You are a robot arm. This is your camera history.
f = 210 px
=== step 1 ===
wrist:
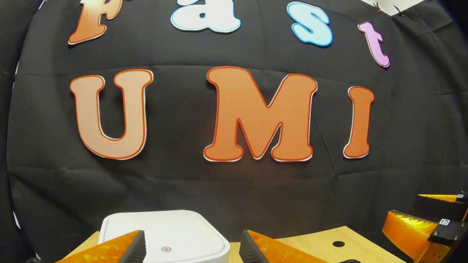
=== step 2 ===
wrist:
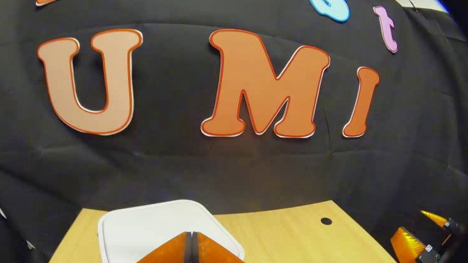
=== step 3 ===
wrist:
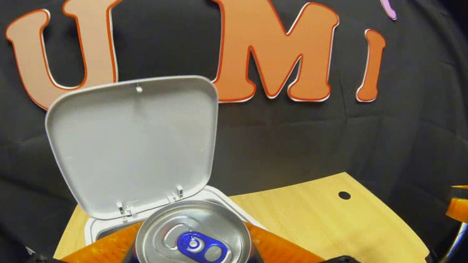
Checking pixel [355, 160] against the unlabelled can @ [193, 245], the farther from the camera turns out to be pixel [355, 160].
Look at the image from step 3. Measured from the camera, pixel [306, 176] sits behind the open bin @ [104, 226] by 555 millimetres.
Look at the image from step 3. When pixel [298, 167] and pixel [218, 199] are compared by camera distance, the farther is pixel [298, 167].
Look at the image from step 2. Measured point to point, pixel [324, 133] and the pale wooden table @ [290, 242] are 463 millimetres apart.
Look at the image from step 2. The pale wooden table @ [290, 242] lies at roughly 638 millimetres from the camera.
